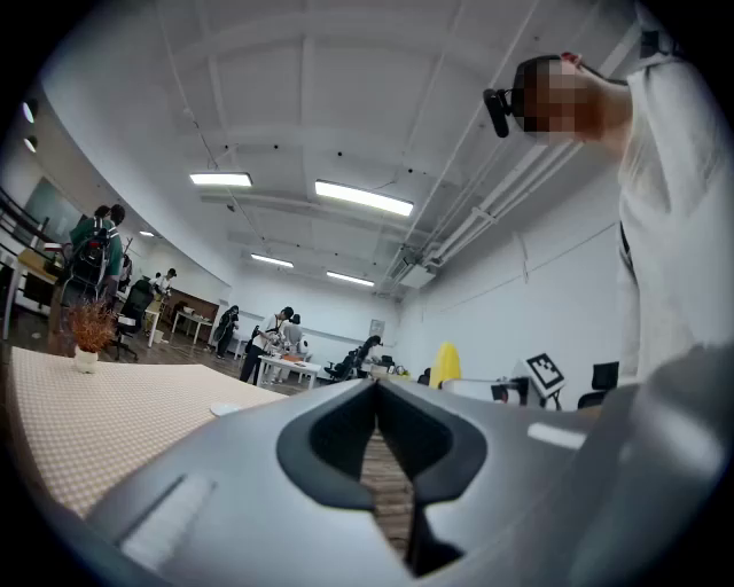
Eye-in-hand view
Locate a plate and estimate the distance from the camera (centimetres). (x=228, y=407), 57 cm
